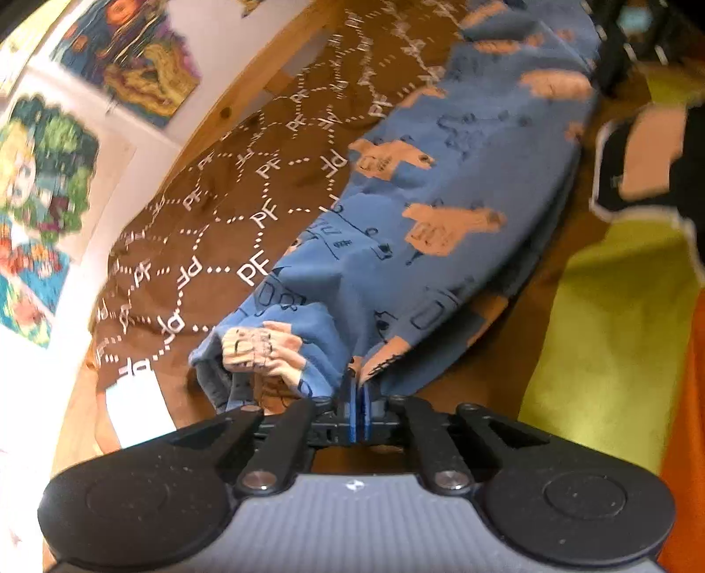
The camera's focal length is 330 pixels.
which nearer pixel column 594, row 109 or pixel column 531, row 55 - pixel column 594, row 109
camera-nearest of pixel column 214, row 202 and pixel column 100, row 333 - pixel column 100, row 333
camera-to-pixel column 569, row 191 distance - 6.3 in
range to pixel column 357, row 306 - 7.6 in
